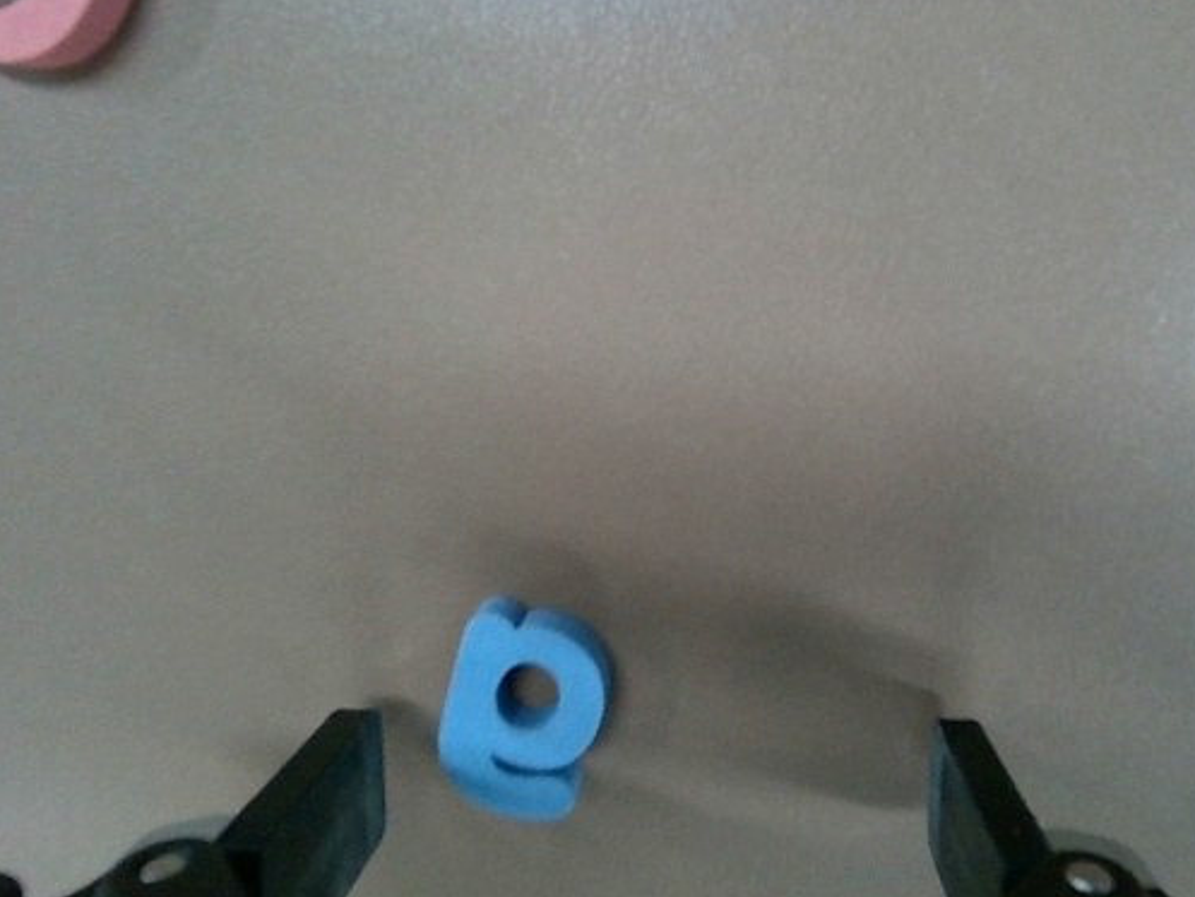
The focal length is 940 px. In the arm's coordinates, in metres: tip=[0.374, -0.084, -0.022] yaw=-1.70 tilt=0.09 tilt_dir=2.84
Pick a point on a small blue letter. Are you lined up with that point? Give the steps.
Small blue letter: pixel (513, 753)
Spot straight below the gripper: (658, 761)
Offset right in the image ≈ -0.021 m
Offset up in the image ≈ 0.012 m
Image right, in the arm's axes = (cos(yaw), sin(yaw)) = (cos(-1.70), sin(-1.70)) = (-0.129, -0.992)
Image up, in the arm's axes = (-sin(yaw), cos(yaw)) = (0.992, -0.129)
Move = offset right × image right + offset up × image up = -0.021 × (-0.129, -0.992) + 0.012 × (0.992, -0.129) = (0.015, 0.019) m
Target = tip + move = (0.374, -0.084) + (0.015, 0.019) = (0.389, -0.065) m
Length of the move = √(0.015² + 0.019²) = 0.024 m
Lined up (within 0.02 m)? 0.024 ≥ 0.02, so no
